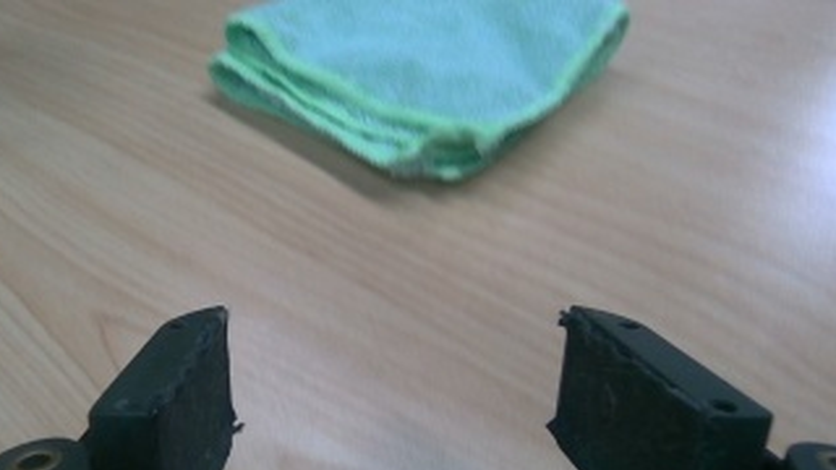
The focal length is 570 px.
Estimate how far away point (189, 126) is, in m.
0.228
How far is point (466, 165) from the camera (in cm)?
19.3
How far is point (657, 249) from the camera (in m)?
0.172
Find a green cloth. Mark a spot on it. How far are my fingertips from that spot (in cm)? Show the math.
Where the fingertips would meet: at (391, 345), depth ≈ 11.2 cm
Green cloth: at (421, 79), depth ≈ 21.5 cm
Forward = object depth − fingertip depth = 21.5 − 11.2 = 10.3 cm
Right of the fingertips ≈ 2.0 cm
Down from the fingertips ≈ -9.5 cm
Total distance = √(forward² + right² + down²) = √(10.3² + 2.0² + (-9.5)²) = 14.2 cm
